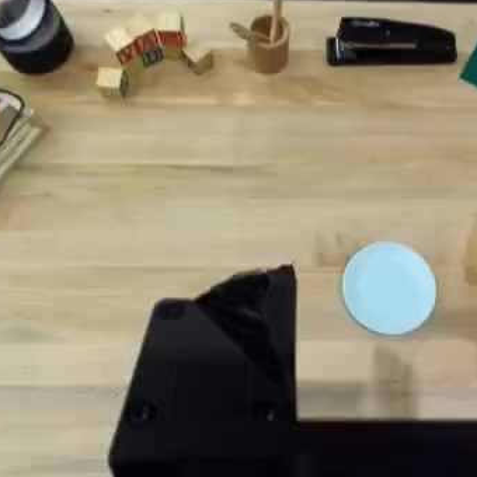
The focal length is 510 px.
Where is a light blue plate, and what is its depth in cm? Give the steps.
Pixel: (389, 285)
Endpoints: (343, 288), (435, 288)
Size in the image = 435 - 343 = 92 px
Physical size ≈ 11.4 cm
Distance = focal length × physical size / size in the image = 510 × 11.4 / 92 = 63.2 cm
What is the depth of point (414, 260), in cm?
63.7
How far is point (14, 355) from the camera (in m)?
0.590
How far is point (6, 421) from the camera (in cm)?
57.0
